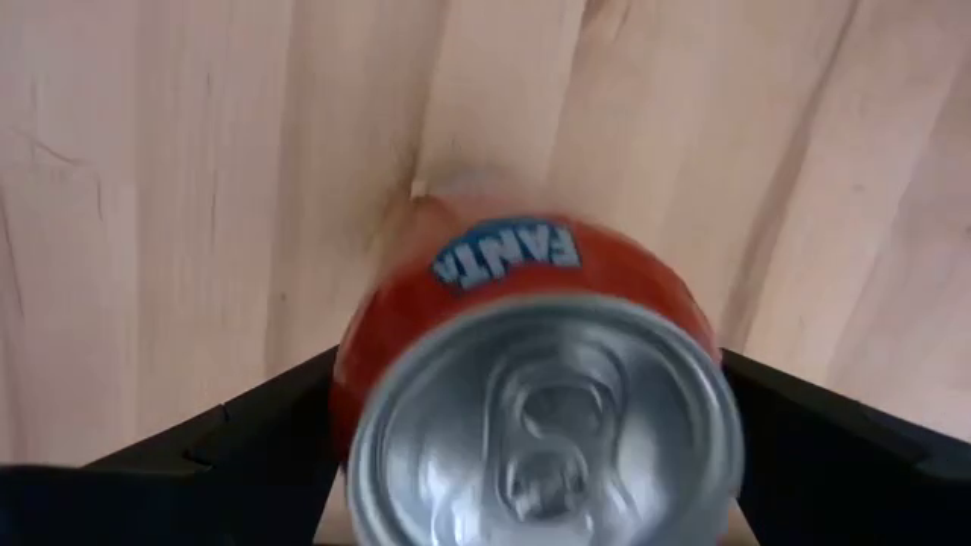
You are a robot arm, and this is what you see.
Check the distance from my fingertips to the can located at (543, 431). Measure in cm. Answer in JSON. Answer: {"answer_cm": 3.7}
